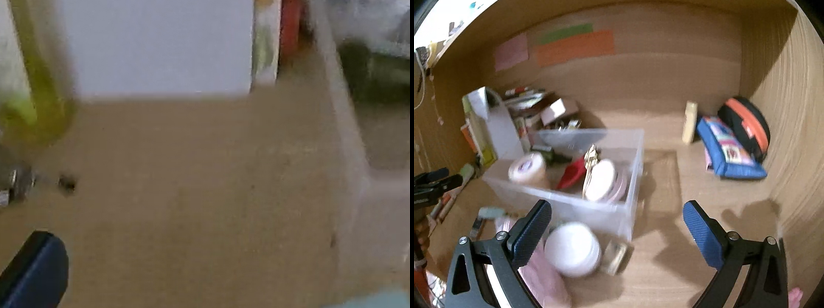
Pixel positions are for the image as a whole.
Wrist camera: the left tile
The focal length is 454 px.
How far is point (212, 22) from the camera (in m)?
0.278
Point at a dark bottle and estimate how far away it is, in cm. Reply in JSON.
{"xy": [378, 74], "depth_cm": 27.4}
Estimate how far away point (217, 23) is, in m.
0.279
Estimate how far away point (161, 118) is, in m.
0.292
